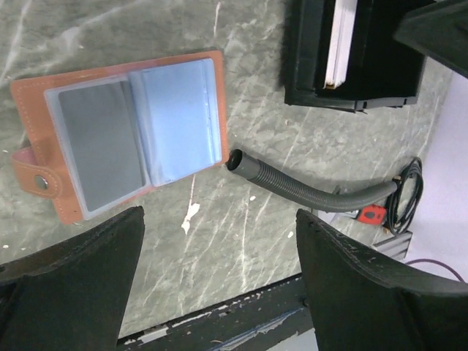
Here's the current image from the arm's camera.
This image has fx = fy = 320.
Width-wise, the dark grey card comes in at 4.7 centimeters.
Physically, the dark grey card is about 8.4 centimeters in length.
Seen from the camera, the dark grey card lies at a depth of 21.5 centimeters.
